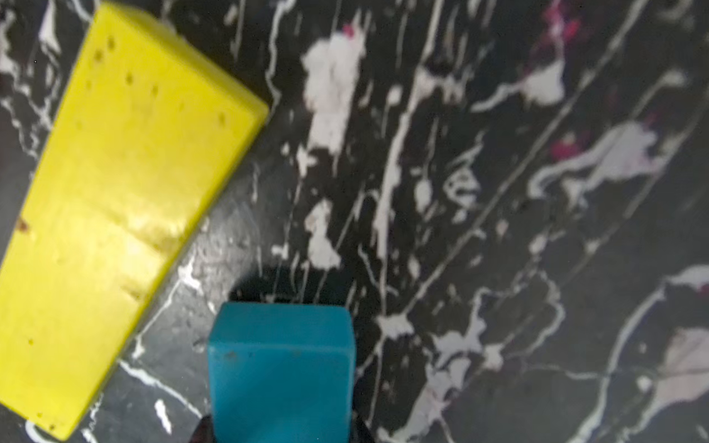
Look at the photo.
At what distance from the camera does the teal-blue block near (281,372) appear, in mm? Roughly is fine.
71
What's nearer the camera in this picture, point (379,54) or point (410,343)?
point (379,54)
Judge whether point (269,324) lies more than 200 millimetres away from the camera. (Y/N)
N
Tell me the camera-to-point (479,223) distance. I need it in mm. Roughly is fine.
80
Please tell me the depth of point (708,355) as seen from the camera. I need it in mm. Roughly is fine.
93
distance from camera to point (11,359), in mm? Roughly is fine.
72
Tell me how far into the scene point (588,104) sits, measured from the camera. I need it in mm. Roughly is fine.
74
